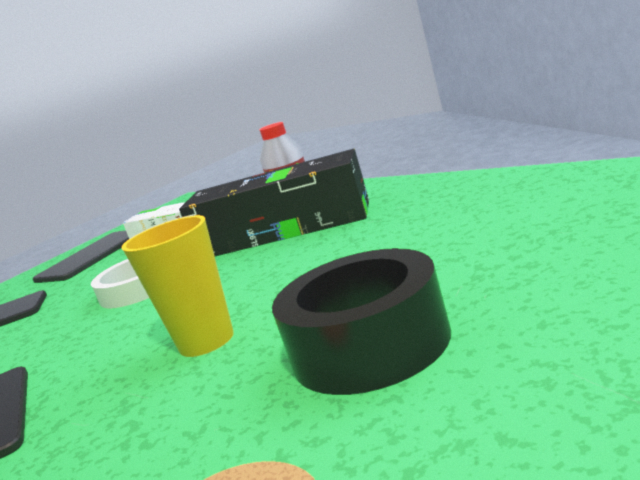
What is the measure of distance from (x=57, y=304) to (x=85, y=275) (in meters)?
0.09

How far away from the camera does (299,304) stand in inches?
17.27

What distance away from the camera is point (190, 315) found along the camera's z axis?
49.8cm

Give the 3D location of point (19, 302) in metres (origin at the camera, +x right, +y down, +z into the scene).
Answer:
(-0.360, 0.075, 0.784)

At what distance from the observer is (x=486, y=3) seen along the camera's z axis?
405.2cm

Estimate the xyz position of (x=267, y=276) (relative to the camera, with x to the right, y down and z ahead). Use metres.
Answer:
(-0.051, 0.035, 0.636)

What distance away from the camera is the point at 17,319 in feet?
2.44

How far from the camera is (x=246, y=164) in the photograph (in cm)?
571.7

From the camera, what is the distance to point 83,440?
44.1cm

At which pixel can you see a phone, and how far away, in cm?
(83, 258), 89.8 cm

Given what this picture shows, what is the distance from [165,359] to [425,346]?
229 millimetres

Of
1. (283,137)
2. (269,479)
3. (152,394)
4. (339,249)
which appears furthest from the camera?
(283,137)

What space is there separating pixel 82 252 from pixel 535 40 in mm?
3344

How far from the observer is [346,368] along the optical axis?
1.279ft

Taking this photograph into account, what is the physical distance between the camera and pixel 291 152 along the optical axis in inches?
30.64

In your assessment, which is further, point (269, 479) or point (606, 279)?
point (606, 279)

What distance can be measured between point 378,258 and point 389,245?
16.0 centimetres

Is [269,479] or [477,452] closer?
[477,452]

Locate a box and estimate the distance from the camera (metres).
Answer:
(282, 203), 0.718 metres
